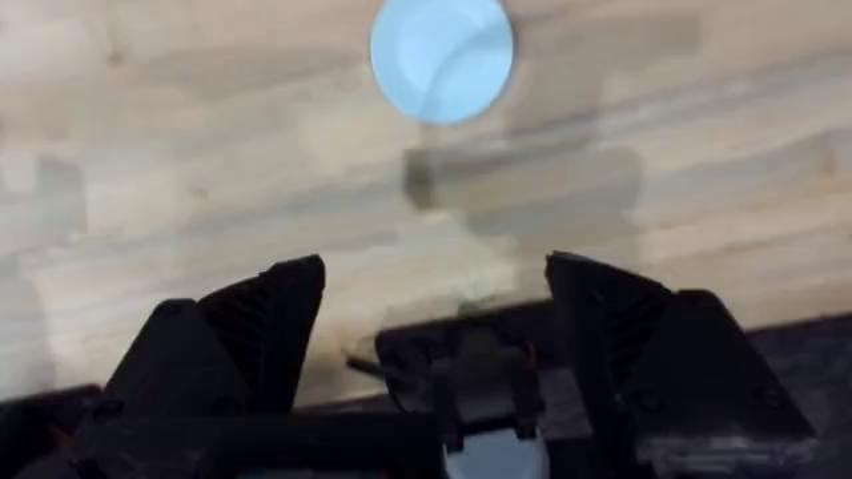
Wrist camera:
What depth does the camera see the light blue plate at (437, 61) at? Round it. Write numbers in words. forty centimetres
